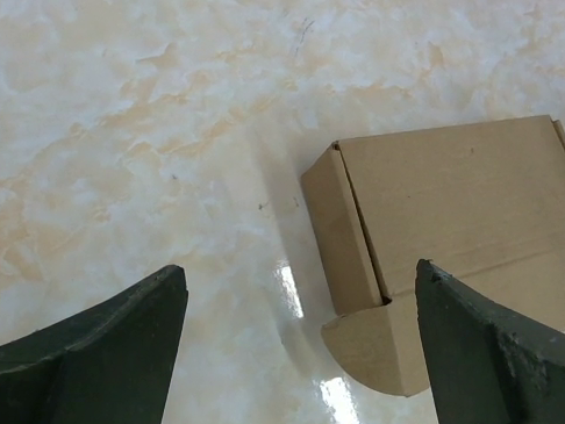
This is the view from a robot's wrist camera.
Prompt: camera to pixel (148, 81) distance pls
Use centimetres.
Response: 27.8 centimetres

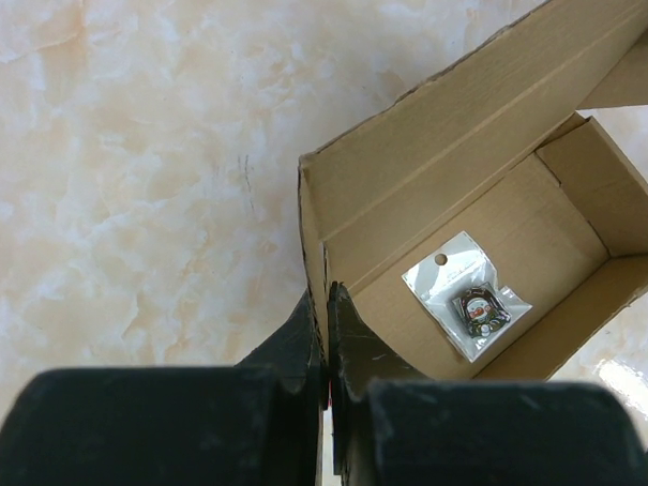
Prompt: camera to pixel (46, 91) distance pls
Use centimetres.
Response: 25.4 centimetres

